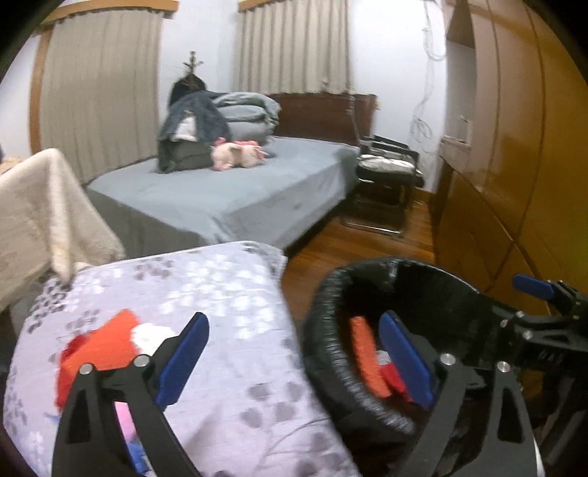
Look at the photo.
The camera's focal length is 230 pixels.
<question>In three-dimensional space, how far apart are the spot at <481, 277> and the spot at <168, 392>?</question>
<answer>31.8in</answer>
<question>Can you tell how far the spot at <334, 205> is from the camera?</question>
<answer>59.7in</answer>
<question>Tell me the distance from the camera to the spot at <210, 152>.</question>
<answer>48.8in</answer>
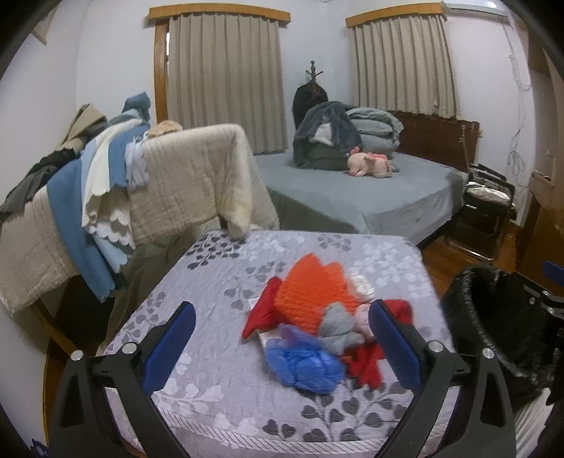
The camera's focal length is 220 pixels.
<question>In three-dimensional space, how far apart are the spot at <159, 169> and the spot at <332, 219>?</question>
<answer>24.4in</answer>
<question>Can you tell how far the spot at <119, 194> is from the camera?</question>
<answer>14.8in</answer>
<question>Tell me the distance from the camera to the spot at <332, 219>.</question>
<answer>32.0in</answer>
